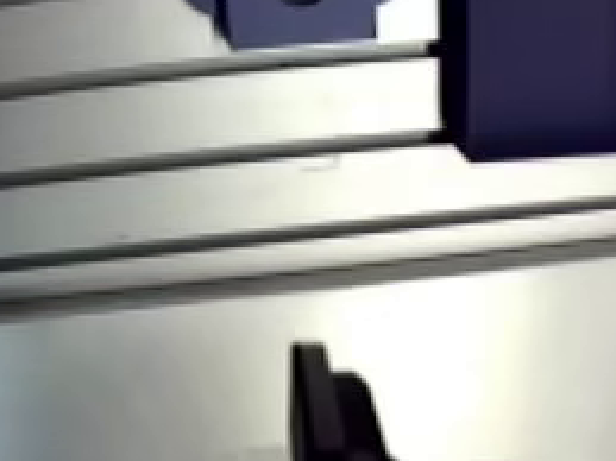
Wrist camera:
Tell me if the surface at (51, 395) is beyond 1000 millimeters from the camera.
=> no
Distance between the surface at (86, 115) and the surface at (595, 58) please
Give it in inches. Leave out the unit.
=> 11.1
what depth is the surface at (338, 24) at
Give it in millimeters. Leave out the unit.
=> 446
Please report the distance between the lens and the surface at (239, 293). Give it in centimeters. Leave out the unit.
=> 51.6
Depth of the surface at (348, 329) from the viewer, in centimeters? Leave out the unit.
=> 53.0
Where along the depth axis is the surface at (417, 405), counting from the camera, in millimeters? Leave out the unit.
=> 561
